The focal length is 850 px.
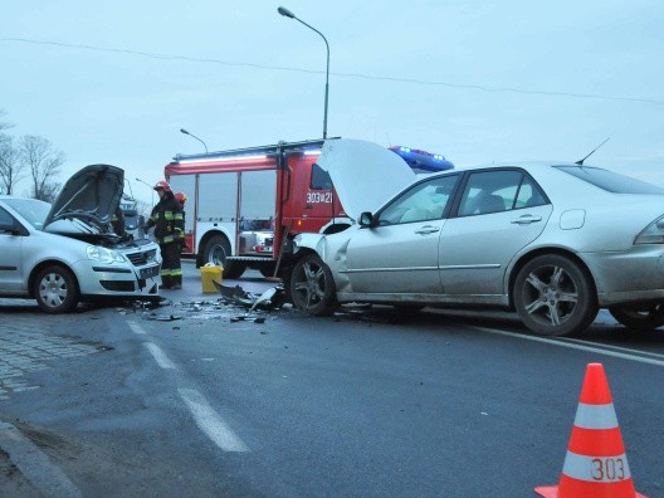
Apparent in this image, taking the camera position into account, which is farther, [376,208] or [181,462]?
[376,208]

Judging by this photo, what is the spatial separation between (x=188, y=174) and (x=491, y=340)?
47.8ft

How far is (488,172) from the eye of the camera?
8578mm

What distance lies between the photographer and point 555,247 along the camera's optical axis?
7625 mm

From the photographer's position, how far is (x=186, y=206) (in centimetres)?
2130

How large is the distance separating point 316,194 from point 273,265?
449 centimetres

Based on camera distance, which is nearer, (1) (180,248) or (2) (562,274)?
(2) (562,274)

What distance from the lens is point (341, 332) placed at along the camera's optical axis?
862 cm

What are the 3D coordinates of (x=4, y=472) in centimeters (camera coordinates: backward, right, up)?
(-361, -143, -98)

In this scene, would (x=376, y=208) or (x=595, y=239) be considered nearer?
(x=595, y=239)

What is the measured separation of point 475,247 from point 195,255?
13820 mm

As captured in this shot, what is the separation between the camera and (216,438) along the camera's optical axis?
440 centimetres

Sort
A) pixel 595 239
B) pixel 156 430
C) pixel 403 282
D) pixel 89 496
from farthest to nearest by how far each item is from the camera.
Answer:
pixel 403 282
pixel 595 239
pixel 156 430
pixel 89 496

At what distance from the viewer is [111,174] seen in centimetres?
1254

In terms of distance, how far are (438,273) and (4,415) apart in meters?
4.91

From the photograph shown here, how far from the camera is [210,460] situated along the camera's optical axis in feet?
13.1

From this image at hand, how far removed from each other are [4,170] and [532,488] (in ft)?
258

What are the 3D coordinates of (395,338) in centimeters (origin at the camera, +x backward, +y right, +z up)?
(-814, 61, -86)

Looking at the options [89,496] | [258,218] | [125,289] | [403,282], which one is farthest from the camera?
[258,218]

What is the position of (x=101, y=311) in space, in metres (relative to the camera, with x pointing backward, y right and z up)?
(-11.12, -3.08, -0.83)

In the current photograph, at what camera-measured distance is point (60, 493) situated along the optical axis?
11.1 feet

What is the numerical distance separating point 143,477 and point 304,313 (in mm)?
6493

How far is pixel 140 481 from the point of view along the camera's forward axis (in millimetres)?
3669
